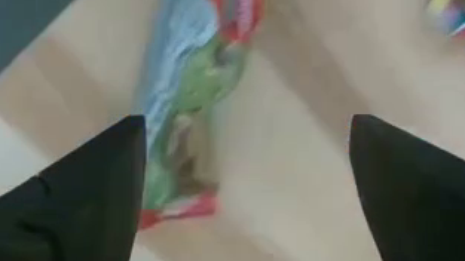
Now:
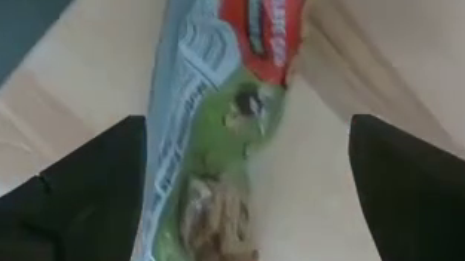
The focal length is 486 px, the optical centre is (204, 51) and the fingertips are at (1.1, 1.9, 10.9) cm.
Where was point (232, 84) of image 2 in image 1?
[210, 45]
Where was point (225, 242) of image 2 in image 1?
[196, 170]
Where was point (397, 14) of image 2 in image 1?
[326, 3]
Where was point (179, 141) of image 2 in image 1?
[171, 82]
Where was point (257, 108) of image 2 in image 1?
[228, 62]
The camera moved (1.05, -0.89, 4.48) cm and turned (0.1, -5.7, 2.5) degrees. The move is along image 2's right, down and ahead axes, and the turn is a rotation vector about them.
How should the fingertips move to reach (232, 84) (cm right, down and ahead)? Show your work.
Match in image 1: (210, 45)
Lens distortion: small
With the camera's turn undone = (210, 45) rotated by (-0.1, 5.7, -2.5) degrees = (258, 44)
Shift in y = 44 − 84 = -40 px
Pixels from centre = 44 − 51 = -7 px
Depth = (focal length × move down − pixels from centre × move ahead) ÷ shift = (486 × (-0.89) − (-7) × 4.48) ÷ (-40) = (-432.54 − (-31.36)) ÷ (-40) = -401.18 ÷ (-40) = 10.0 cm
Right of the camera = (x − centre x) × depth ÷ focal length = (232 − 204) × 10.0 ÷ 486 = 0.6 cm
Down from the camera = (y − centre y) × depth ÷ focal length = (84 − 51) × 10.0 ÷ 486 = 0.7 cm
From the fingertips = (right, down, depth) − fingertips = (0.6, 0.7, 10.0) − (1.1, 1.9, 10.9) = (-0.5, -1.2, -0.9) cm
Between the fingers? maybe
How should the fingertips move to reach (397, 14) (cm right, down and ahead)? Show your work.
Match in image 1: (326, 3)
Lens distortion: small, but the parallax is too slight for a reliable depth
Depth by eye ≈ 12.2 cm
Right of the camera = (x − centre x) × depth ÷ focal length = (397 − 204) × 12.2 ÷ 486 = 4.8 cm
Down from the camera = (y − centre y) × depth ÷ focal length = (14 − 51) × 12.2 ÷ 486 = -0.9 cm
From the fingertips = (right, down, depth) − fingertips = (4.8, -0.9, 12.2) − (1.1, 1.9, 10.9) = (3.7, -2.8, 1.3) cm
Between the fingers? no
